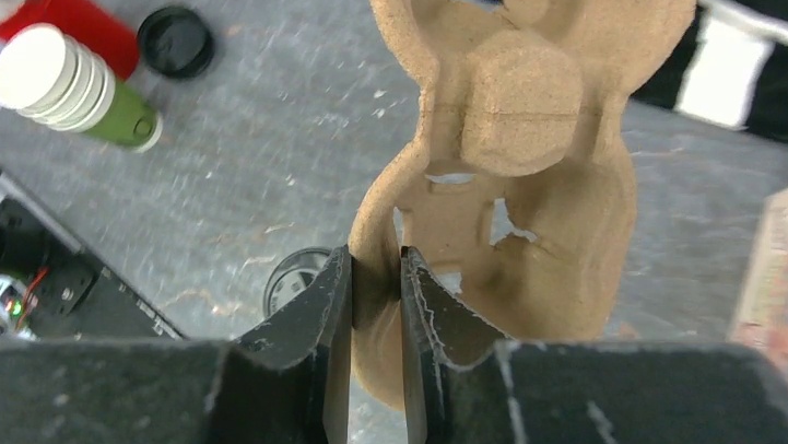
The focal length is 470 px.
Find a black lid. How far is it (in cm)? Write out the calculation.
Position in the image: (174, 34)
Edge pixels: (149, 16), (203, 70)
Size in pixels = √((203 - 149)² + (70 - 16)²) = 76 px
Physical size ≈ 10.2 cm
Distance = focal length × physical size / size in pixels = 470 × 10.2 / 76 = 63.1 cm
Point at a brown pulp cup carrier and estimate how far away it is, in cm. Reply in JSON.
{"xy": [528, 70], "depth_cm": 12.4}
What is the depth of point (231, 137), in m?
0.58
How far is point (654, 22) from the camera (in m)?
0.14
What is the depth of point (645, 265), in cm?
43.8
